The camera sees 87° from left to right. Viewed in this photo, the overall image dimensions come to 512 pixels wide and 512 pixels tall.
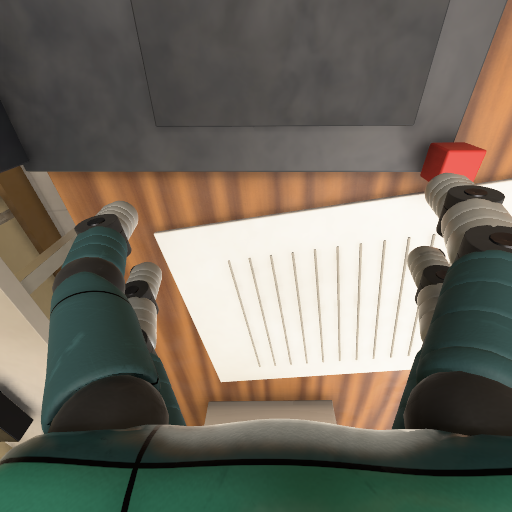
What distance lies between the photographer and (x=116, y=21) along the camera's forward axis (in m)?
0.197

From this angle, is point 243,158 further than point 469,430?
Yes

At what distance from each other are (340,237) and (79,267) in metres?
0.271

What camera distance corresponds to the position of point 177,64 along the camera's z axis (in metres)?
0.207

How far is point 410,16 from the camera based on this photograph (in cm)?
18.7

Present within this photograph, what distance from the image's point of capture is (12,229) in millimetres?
1055

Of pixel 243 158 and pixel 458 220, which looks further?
pixel 243 158

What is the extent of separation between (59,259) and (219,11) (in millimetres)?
752

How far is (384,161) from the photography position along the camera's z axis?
0.803 feet

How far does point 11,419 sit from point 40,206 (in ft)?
2.673

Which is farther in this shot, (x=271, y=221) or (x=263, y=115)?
(x=271, y=221)

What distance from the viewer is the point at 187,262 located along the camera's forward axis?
33.3 centimetres

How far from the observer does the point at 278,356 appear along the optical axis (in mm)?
432

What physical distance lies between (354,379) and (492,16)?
476 millimetres

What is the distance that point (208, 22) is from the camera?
0.193m

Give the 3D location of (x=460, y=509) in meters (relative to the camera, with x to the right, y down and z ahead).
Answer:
(0.019, 0.024, 0.026)

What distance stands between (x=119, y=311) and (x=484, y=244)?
3.61 inches

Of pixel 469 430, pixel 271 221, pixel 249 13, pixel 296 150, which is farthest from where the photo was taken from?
pixel 271 221

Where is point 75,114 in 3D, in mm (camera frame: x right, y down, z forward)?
(-157, -123, 233)

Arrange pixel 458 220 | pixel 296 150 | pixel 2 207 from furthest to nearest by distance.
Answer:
pixel 2 207 → pixel 296 150 → pixel 458 220

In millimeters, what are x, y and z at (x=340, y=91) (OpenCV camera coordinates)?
(67, -130, 213)

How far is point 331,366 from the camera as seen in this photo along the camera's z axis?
0.442 m

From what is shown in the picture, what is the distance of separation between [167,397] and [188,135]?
21.9cm
